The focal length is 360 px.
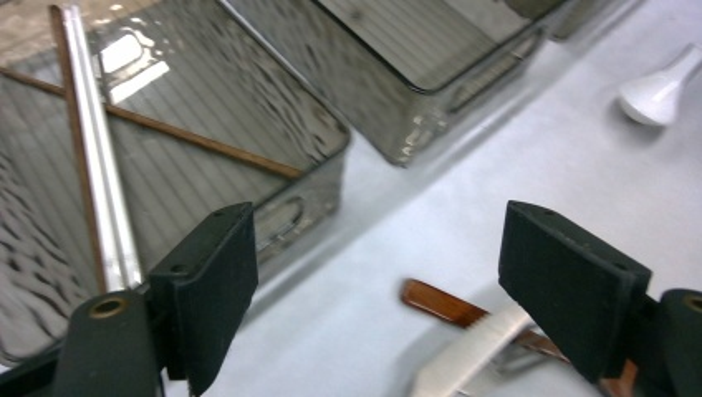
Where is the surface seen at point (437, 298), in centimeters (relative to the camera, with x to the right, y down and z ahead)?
(5.0, 5.7, 20.7)

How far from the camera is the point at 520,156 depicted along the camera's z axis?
0.256 metres

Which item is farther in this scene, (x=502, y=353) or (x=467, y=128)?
(x=467, y=128)

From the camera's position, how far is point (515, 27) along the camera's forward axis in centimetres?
30.6

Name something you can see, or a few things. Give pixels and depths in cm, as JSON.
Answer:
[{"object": "silver chopstick", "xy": [95, 156], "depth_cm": 22.1}, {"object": "brown chopstick", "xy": [199, 143], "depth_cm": 23.6}]

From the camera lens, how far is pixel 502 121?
10.49 inches

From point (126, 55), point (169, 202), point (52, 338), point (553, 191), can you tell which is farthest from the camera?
point (126, 55)

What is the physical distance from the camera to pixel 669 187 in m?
0.253

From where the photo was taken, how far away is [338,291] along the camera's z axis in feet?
0.691

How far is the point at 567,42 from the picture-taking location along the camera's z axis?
304 millimetres

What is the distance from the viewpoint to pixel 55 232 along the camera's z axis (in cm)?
21.1

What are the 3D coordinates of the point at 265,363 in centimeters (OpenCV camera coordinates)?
(-4.6, 8.9, 19.3)

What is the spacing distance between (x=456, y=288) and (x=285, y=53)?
20.6 centimetres

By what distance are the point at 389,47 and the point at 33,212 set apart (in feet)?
0.871

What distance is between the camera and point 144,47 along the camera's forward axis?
27.3cm

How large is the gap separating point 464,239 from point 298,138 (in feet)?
0.405

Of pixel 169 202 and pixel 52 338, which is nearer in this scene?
pixel 52 338

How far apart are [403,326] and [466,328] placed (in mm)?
36
